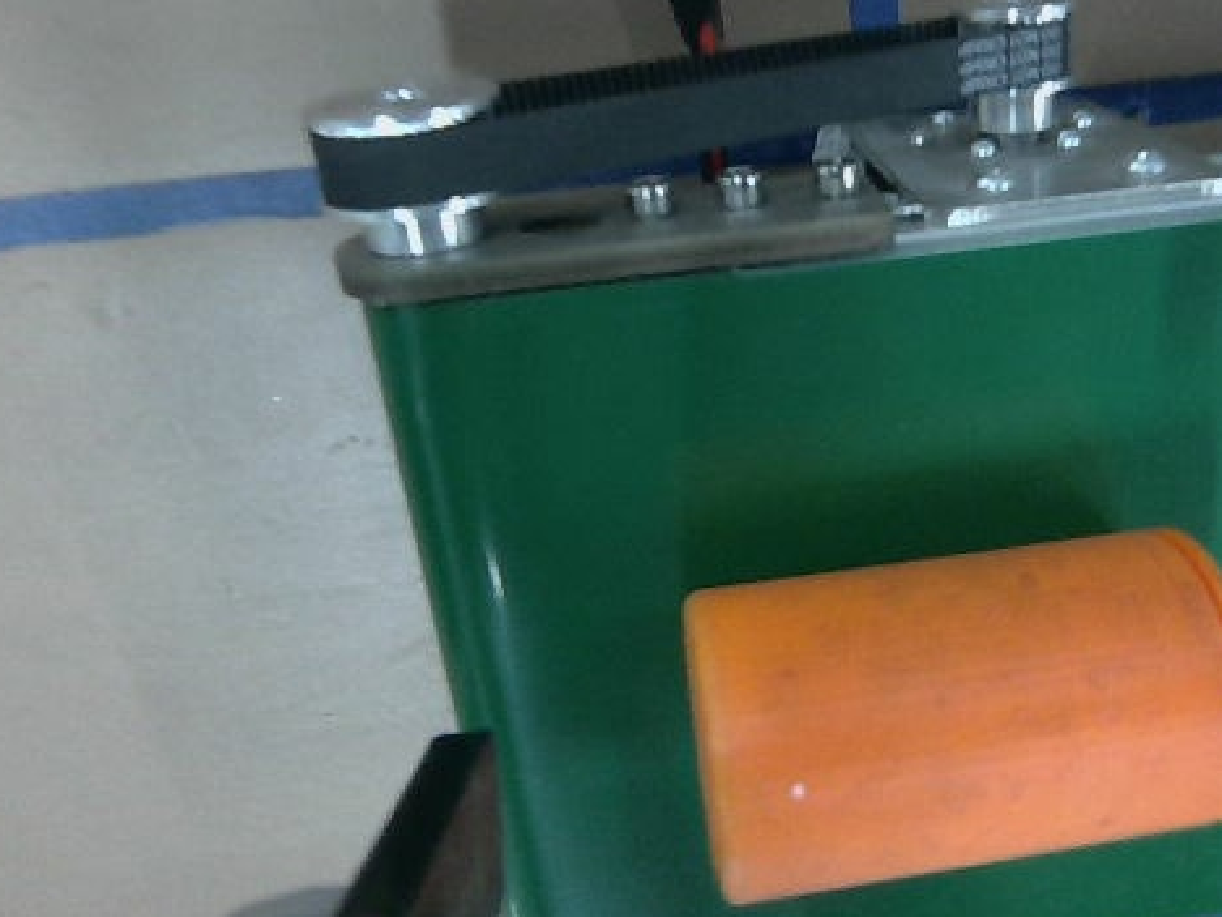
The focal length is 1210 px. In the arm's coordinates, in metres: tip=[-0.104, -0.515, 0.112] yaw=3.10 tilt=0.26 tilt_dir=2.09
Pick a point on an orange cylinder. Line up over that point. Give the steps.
Orange cylinder: pixel (1014, 704)
Where the gripper would land: (836, 681)
Offset right in the image ≈ 0.025 m
Offset up in the image ≈ -0.005 m
Image right, in the arm's axes = (cos(yaw), sin(yaw)) = (cos(3.10), sin(3.10)) = (-0.999, 0.042)
Image up, in the arm's axes = (-sin(yaw), cos(yaw)) = (-0.042, -0.999)
Move = offset right × image right + offset up × image up = 0.025 × (-0.999, 0.042) + (-0.005) × (-0.042, -0.999) = (-0.025, 0.006) m
Target = tip + move = (-0.104, -0.515) + (-0.025, 0.006) = (-0.129, -0.509) m
Length of the move = √((-0.025)² + 0.006²) = 0.026 m
Lined up before the move (within 0.02 m)? 0.026 ≥ 0.02, so no
